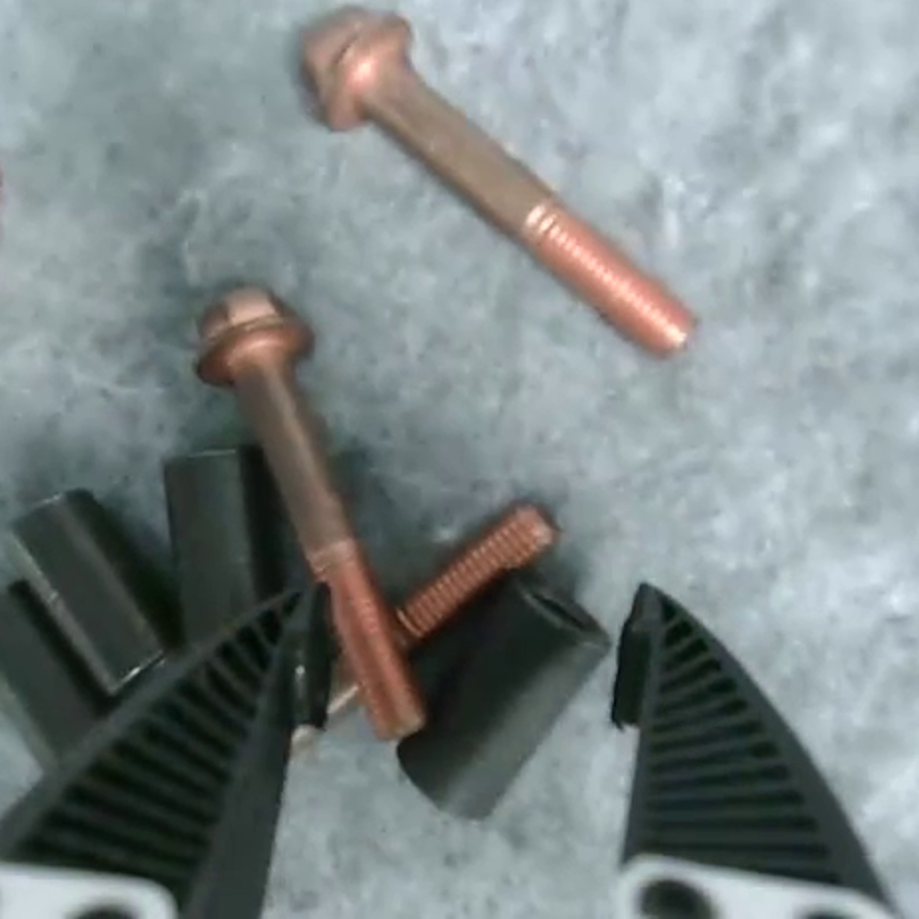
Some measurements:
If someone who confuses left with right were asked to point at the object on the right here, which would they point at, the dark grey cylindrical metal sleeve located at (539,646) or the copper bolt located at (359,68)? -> the copper bolt
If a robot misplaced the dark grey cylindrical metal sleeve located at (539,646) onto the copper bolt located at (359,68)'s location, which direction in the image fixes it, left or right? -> right
